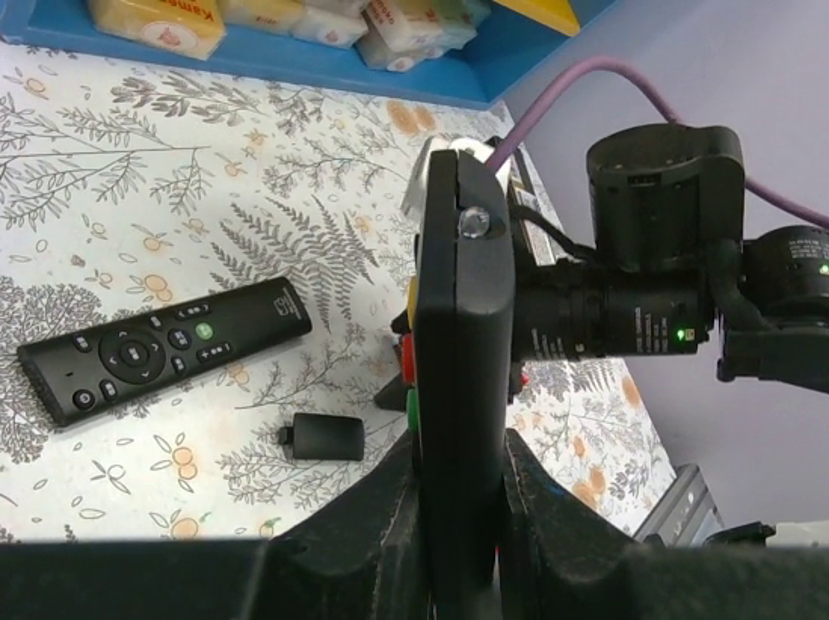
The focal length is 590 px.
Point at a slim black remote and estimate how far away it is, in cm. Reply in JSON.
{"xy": [88, 370], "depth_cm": 26.1}
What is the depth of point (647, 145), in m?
0.268
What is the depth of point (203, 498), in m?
0.293
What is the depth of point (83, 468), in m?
0.258
